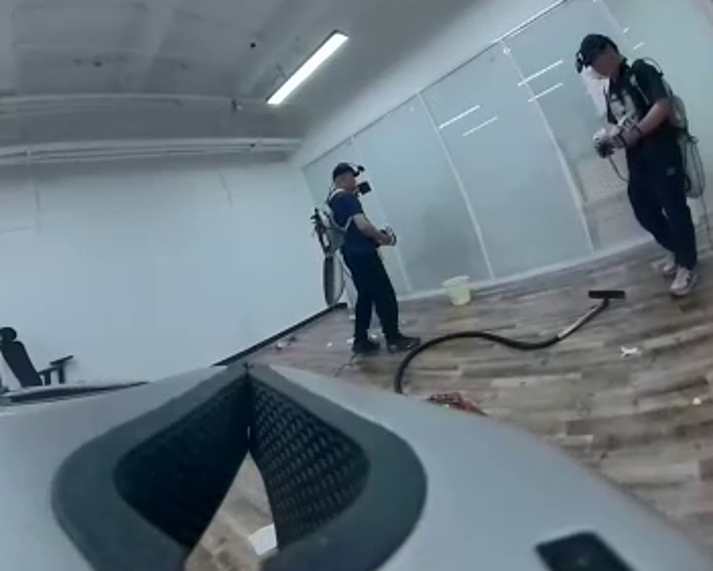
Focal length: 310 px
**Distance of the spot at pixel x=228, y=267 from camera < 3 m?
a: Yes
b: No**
b

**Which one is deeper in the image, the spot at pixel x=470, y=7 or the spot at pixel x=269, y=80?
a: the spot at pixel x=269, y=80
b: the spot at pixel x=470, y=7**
a

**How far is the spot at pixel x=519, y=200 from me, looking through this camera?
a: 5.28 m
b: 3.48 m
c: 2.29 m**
b

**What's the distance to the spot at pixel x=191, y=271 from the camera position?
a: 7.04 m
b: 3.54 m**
b

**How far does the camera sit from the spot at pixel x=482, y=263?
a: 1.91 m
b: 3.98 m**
b

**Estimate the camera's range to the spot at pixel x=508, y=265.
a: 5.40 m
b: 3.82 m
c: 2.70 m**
b

